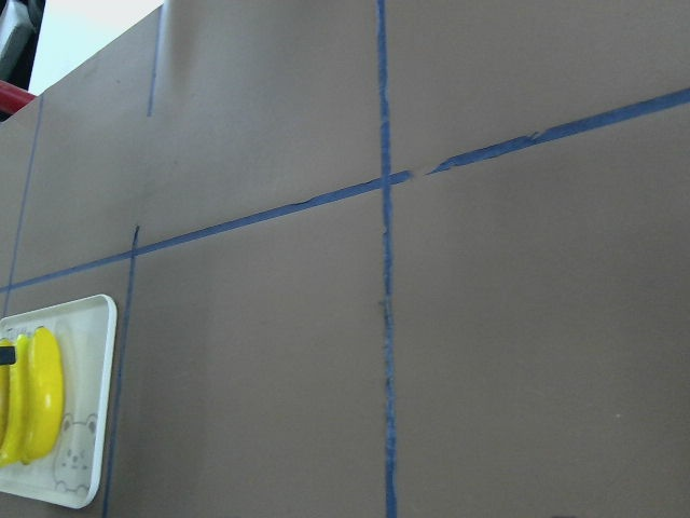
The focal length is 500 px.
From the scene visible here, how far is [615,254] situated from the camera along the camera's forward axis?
325 mm

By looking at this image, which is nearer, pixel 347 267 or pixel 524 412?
pixel 524 412

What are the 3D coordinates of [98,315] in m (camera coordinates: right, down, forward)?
(-0.342, 0.080, 0.688)

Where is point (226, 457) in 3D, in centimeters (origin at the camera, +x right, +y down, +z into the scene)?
(-11.8, 19.7, 49.3)

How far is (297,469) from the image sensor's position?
0.439 meters

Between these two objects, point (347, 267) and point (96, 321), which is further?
point (96, 321)

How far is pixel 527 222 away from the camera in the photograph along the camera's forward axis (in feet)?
1.189

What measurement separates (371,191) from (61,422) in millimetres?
561

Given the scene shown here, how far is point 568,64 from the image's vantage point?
1.210 feet

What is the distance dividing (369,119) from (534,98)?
0.504 feet

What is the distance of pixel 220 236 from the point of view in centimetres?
57.0

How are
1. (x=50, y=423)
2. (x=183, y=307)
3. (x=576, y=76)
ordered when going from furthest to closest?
1. (x=50, y=423)
2. (x=183, y=307)
3. (x=576, y=76)

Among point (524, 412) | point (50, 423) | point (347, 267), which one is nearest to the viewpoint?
point (524, 412)

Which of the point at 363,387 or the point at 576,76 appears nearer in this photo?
the point at 576,76

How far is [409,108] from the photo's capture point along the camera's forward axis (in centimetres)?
44.8

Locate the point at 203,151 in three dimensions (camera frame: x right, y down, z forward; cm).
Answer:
(-17.9, -13.2, 62.5)

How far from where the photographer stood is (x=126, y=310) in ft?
2.154

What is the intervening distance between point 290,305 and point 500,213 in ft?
0.712

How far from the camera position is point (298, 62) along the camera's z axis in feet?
1.807

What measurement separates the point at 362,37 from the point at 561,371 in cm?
36.4

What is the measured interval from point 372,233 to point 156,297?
32.1cm

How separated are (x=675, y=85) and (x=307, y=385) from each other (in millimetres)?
361

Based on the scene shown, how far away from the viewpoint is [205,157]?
0.619 metres
